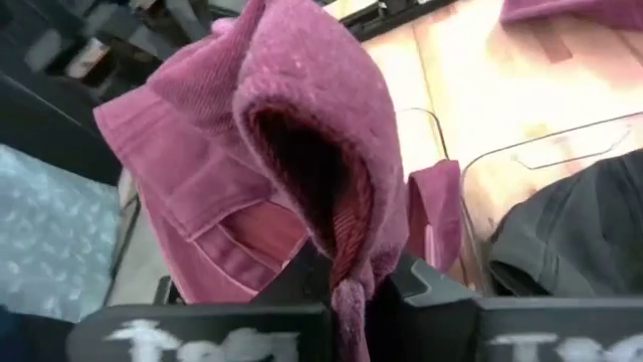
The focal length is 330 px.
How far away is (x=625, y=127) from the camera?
0.318 metres

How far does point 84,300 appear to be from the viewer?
190.0 cm

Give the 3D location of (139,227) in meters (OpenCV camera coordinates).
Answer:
(-1.260, 0.336, 2.246)

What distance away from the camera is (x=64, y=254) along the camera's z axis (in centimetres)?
190.9

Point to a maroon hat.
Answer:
[271, 141]

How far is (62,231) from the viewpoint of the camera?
1.952 m

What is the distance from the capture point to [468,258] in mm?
326

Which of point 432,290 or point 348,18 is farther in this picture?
point 348,18

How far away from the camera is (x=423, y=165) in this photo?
40.7 cm

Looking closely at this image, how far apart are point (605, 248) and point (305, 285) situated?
273 millimetres

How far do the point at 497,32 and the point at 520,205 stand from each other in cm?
31.1

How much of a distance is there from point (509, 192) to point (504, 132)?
0.258 feet

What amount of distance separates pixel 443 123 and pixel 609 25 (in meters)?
0.210

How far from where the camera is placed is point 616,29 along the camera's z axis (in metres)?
0.373

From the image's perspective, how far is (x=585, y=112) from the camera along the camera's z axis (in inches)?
13.51

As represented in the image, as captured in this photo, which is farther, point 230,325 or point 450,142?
point 450,142

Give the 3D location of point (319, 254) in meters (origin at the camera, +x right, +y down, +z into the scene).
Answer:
(0.000, 0.018, 0.078)
